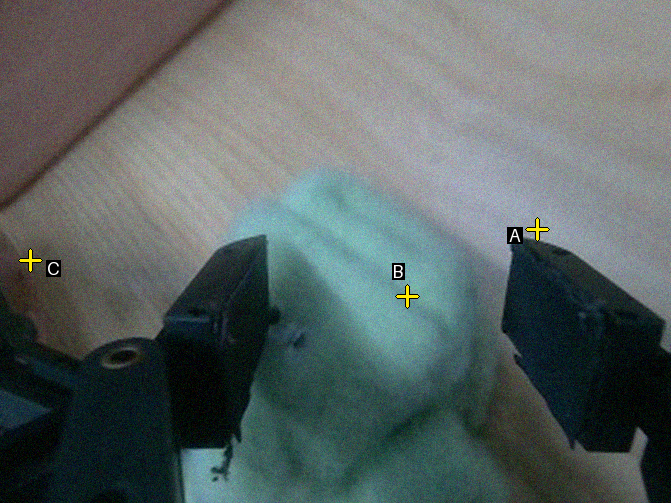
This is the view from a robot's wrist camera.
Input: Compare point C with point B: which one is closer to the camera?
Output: point B
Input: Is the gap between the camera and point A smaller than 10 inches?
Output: Yes
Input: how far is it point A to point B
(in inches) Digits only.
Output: 2.0
